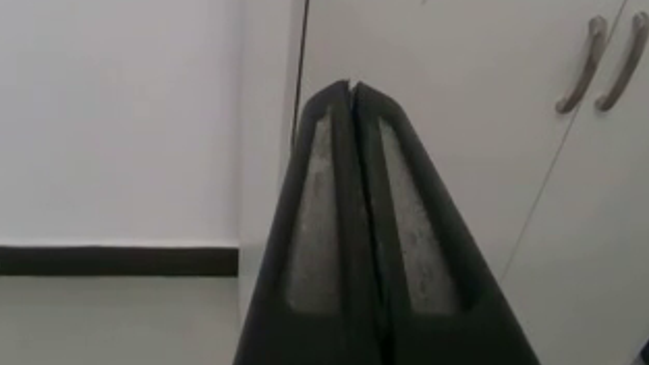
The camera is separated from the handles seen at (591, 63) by 437 millimeters.
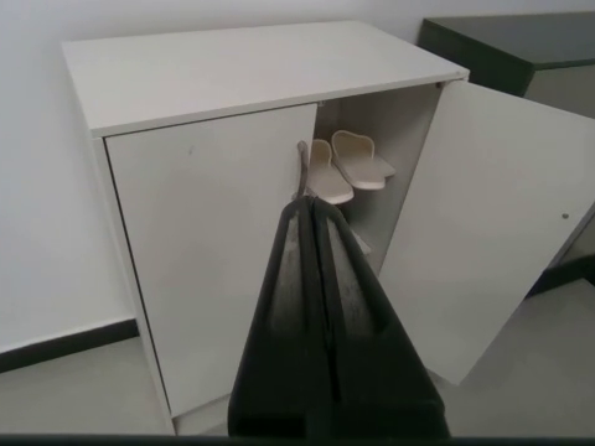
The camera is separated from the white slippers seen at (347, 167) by 595 millimeters.
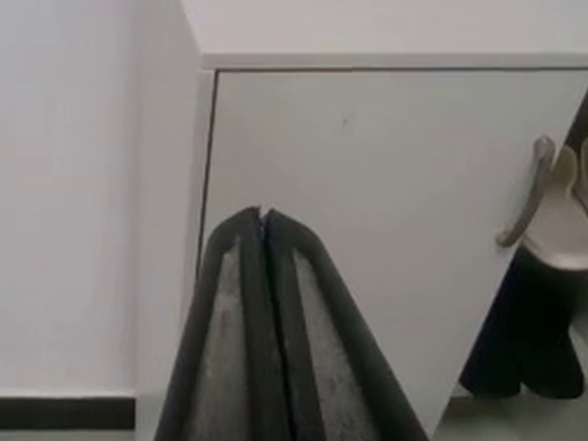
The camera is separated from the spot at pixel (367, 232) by 439 millimeters.
